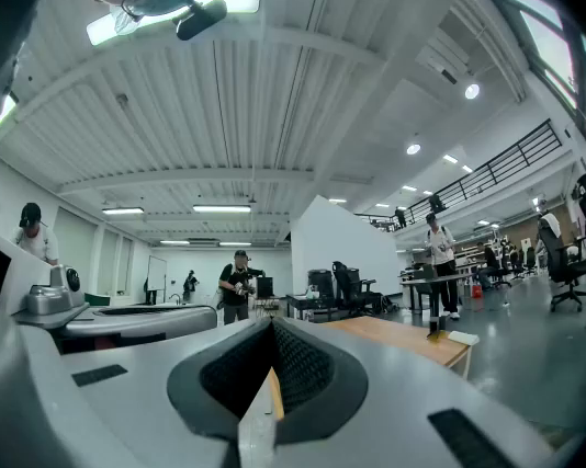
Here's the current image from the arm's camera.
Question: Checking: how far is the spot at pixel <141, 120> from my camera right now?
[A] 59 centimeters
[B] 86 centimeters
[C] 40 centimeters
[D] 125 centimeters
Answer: [D]

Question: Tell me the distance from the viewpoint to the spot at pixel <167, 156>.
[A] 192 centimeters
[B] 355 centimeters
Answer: [A]

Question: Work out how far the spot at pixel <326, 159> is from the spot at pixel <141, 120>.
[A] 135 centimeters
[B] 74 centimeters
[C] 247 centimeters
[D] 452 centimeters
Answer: [C]

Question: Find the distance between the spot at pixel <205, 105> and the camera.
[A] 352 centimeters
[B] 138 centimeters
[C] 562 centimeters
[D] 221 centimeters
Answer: [B]

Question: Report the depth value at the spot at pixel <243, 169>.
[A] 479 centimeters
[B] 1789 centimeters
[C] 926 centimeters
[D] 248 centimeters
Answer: [D]

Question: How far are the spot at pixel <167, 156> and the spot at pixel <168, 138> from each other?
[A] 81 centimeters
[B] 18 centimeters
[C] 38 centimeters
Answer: [C]

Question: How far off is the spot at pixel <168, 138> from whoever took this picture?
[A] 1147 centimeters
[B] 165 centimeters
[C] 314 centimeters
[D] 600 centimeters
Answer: [B]

